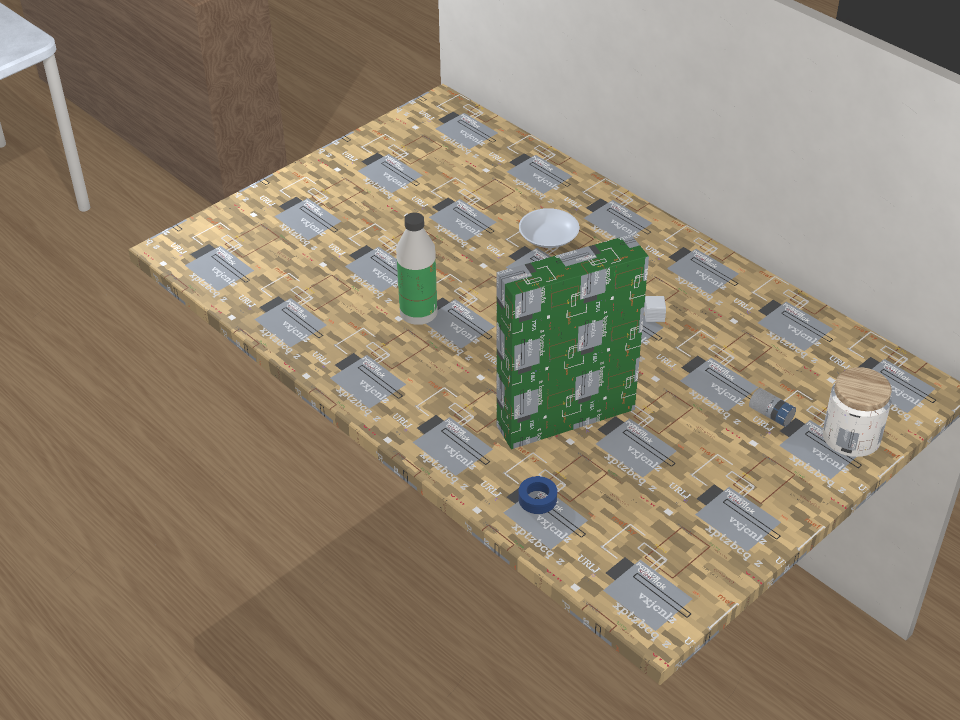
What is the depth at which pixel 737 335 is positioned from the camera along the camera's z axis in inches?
91.38

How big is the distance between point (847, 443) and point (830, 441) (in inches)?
1.15

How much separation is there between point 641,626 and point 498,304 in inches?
18.49

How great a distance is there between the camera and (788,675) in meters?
2.60

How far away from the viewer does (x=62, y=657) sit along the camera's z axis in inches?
103.92

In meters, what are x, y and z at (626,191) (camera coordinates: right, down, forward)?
(0.258, -0.296, 2.596)

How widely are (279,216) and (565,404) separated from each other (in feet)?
2.31

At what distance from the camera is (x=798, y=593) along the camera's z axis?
8.962ft

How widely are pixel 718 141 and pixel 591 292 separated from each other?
20.36 inches

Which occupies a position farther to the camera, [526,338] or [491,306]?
[491,306]

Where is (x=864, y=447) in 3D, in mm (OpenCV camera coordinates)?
(550, 125, 2110)

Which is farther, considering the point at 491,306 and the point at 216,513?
the point at 216,513

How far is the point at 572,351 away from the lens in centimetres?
206.1

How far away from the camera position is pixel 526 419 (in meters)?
2.12

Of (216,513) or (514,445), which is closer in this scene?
(514,445)

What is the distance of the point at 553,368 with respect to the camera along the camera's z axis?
6.785 ft

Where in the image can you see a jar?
(857, 412)

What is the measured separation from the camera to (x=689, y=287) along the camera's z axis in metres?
2.41
